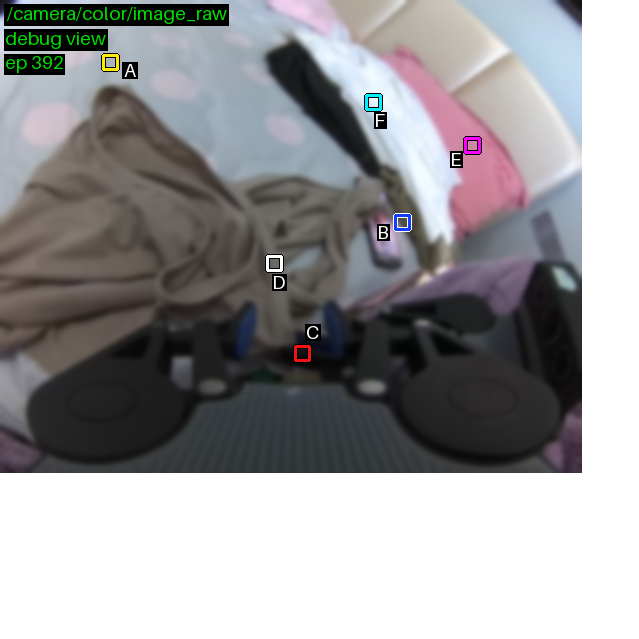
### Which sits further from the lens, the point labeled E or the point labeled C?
the point labeled E

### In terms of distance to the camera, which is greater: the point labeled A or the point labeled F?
the point labeled F

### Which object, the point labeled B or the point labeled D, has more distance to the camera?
the point labeled B

